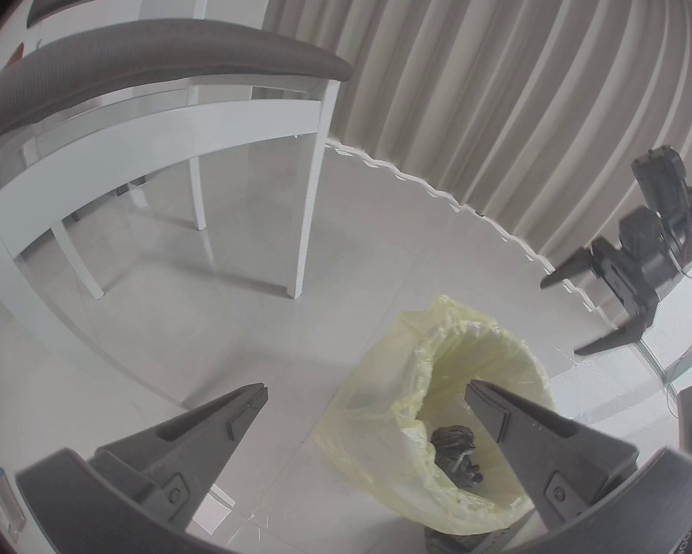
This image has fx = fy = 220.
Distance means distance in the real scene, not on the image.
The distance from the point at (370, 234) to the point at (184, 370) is 25.7 inches.
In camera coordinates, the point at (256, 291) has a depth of 19.4 inches.
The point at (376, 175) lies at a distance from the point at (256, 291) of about 39.2 inches.
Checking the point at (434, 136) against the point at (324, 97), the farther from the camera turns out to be the point at (434, 136).
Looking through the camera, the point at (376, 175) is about 46.3 inches away.
